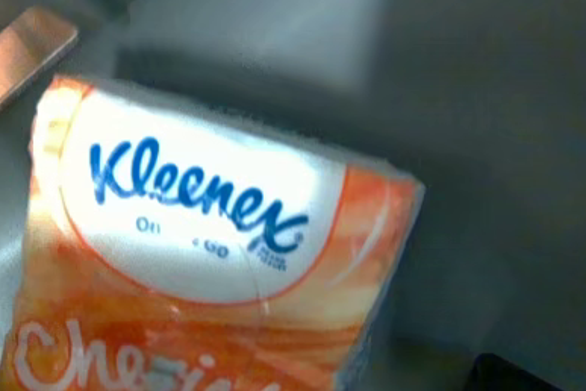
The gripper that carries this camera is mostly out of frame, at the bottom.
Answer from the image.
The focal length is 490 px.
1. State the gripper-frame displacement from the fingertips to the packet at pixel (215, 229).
left 1 millimetre; up 40 millimetres; back 12 millimetres
